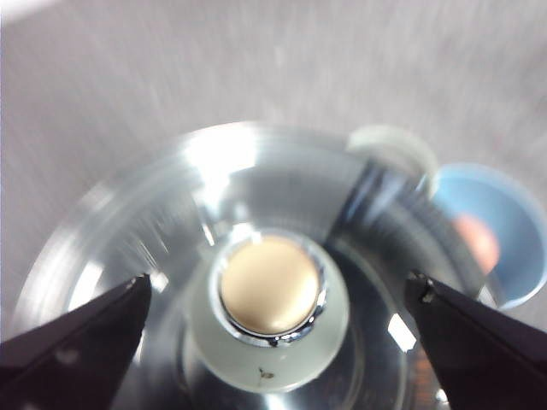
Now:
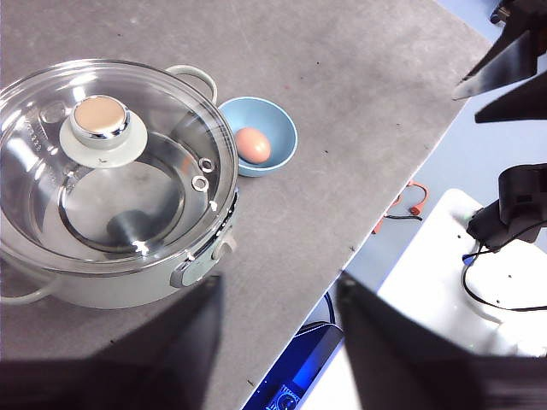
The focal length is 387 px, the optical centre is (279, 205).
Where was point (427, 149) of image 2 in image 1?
out of view
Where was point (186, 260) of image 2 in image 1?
out of view
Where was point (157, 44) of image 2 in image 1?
[309, 88]
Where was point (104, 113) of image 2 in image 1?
[279, 278]
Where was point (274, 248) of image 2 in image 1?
out of view
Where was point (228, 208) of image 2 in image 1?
out of view
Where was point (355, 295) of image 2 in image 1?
on the gripper
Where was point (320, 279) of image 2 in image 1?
out of view
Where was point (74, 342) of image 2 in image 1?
out of view
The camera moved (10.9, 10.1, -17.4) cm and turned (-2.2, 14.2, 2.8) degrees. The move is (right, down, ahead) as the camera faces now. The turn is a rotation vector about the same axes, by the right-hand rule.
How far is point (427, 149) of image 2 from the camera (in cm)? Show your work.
Match in image 1: out of view, so can't triangulate
Estimated depth ≈ 64.6 cm
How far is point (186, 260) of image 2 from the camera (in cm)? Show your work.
Match in image 1: out of view, so can't triangulate
Estimated depth ≈ 36.8 cm
